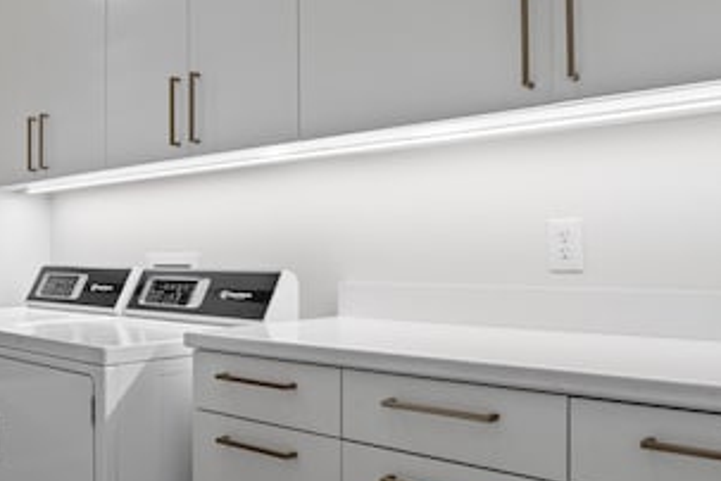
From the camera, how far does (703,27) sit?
1.38 meters

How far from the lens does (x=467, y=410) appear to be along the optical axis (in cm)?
130

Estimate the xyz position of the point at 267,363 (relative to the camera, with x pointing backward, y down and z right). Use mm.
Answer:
(-1543, 255, -197)

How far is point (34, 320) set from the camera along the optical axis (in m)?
2.24

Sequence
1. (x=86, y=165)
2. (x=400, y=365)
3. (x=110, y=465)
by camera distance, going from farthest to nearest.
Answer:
1. (x=86, y=165)
2. (x=110, y=465)
3. (x=400, y=365)

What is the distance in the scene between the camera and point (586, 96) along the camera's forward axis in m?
1.49

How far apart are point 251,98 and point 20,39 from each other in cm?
132

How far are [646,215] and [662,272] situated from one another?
126 millimetres

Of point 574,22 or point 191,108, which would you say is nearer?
point 574,22

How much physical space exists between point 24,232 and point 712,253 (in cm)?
251

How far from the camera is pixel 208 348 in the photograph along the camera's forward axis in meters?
1.63

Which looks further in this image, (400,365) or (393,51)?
(393,51)

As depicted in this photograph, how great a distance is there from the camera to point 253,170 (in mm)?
2395

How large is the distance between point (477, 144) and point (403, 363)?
2.65 feet

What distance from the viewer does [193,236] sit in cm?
253

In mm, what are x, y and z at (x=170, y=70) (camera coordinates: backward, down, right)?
(-2151, -504, -564)

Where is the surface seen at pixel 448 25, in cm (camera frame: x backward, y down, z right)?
(-164, -45, 17)

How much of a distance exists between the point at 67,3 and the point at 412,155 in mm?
1367

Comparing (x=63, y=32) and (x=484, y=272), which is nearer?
(x=484, y=272)

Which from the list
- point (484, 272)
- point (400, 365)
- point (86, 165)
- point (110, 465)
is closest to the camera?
point (400, 365)

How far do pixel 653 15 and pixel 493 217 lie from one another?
2.13 ft

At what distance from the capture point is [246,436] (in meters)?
1.57

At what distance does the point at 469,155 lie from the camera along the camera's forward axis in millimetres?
1996
